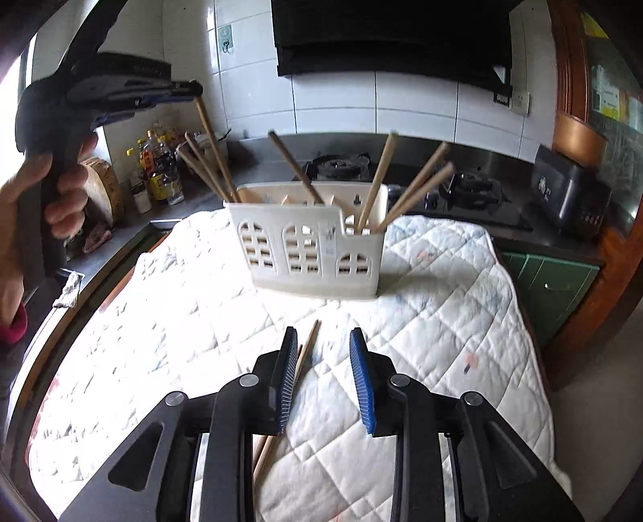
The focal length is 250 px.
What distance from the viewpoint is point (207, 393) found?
23.7cm

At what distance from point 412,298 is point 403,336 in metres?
0.066

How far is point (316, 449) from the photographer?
191 millimetres

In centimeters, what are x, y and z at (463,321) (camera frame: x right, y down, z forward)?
(19.1, 6.4, 28.7)

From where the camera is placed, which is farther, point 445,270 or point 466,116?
point 466,116

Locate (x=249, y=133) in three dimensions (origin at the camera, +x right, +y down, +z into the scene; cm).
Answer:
(-31.3, -62.0, 94.0)

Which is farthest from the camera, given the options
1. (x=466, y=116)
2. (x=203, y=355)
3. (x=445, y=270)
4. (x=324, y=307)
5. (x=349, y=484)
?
(x=466, y=116)

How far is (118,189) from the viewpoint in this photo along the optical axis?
0.600 m

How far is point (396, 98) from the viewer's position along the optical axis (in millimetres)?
735

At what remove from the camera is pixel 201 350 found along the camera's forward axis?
0.923 ft

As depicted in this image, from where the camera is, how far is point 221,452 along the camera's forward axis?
47 millimetres

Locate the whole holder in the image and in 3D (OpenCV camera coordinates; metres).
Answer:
(310,245), at (-0.012, -0.033, 0.286)

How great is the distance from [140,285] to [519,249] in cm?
86.8

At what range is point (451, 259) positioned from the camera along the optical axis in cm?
38.4

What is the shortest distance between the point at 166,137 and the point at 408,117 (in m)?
1.040

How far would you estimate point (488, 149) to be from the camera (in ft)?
2.452

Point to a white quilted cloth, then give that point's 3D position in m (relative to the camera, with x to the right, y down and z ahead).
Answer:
(442, 313), at (0.165, 0.054, 0.303)

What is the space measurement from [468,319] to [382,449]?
0.204 m

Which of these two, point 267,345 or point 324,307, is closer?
point 267,345
